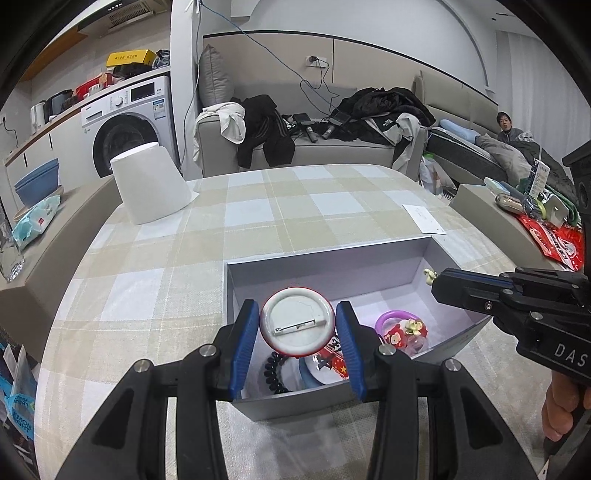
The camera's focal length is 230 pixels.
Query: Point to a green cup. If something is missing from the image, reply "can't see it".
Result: can't see it
